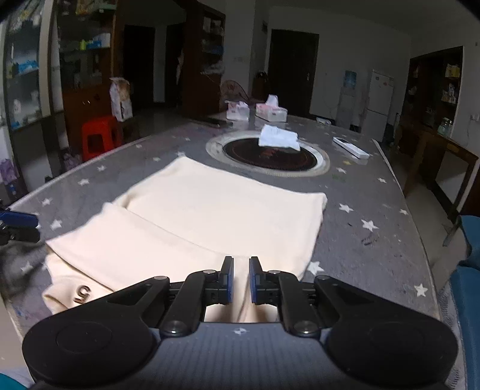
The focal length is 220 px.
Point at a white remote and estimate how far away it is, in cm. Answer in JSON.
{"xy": [351, 147], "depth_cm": 62.2}
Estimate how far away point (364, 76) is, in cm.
346.6
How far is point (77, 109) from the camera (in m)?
1.53
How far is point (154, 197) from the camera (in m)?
0.32
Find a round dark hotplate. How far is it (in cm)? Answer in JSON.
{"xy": [267, 153], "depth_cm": 53.8}
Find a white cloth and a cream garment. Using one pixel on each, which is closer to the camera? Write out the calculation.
White cloth: at (277, 136), depth ≈ 64.3 cm
Cream garment: at (210, 215), depth ≈ 29.4 cm
Comparison: 29.4 < 64.3
Answer: cream garment
